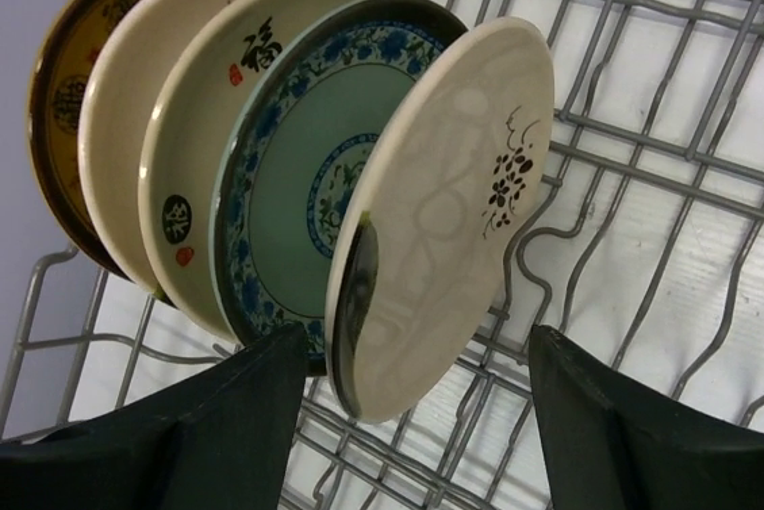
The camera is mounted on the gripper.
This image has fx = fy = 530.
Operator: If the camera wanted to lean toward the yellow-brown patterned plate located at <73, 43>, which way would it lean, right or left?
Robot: Left.
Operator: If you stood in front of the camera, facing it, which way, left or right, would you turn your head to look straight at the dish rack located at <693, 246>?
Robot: Left.
